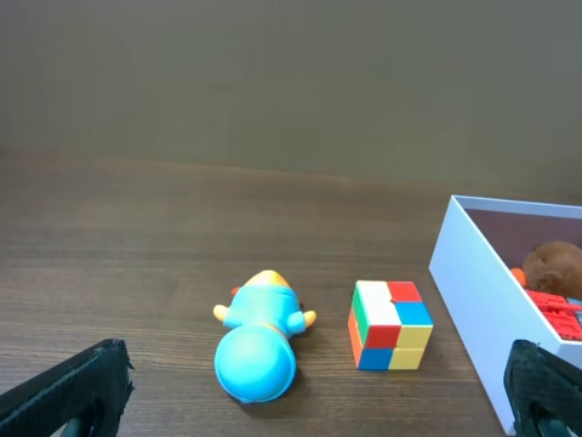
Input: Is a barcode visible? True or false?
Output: False
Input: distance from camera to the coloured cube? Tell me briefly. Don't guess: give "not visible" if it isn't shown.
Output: Maybe 275 millimetres.
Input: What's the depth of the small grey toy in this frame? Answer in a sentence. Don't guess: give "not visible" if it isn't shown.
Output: not visible
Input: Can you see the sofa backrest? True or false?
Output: False
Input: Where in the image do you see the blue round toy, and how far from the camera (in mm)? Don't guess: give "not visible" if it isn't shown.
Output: x=256, y=353, 252 millimetres
